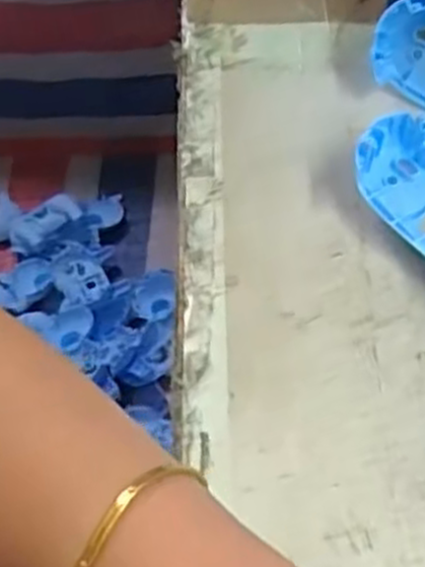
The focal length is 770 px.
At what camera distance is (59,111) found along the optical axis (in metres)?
1.277

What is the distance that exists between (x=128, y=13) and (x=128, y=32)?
3.7 centimetres

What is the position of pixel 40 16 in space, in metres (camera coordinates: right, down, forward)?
(-0.239, -0.375, 1.096)

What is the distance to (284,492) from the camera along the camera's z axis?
1.109ft

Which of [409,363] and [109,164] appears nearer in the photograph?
[409,363]

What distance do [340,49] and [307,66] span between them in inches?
0.96

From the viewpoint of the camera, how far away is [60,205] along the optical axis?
1209 mm

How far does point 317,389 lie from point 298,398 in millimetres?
10

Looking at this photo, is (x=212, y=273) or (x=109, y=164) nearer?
(x=212, y=273)

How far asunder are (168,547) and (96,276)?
94.9 centimetres

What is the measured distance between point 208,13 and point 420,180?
18.5cm

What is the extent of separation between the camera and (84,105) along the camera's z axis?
4.149 ft

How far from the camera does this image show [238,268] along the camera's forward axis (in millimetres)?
394

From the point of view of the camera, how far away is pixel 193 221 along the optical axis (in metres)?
0.408

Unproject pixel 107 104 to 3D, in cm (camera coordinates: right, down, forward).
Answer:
(-16.7, -29.1, 126.1)

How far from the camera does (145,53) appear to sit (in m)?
1.152

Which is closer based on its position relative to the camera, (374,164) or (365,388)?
(365,388)

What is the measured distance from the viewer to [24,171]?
135.3cm

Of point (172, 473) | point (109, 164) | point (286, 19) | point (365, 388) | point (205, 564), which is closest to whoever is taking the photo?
point (205, 564)

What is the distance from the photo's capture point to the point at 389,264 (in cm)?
39.3

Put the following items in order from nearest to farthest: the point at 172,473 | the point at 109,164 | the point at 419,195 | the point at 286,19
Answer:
the point at 172,473 → the point at 419,195 → the point at 286,19 → the point at 109,164

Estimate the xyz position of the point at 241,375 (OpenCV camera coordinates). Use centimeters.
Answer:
(1.4, 4.3, 36.6)

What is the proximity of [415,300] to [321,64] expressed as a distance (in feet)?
0.551
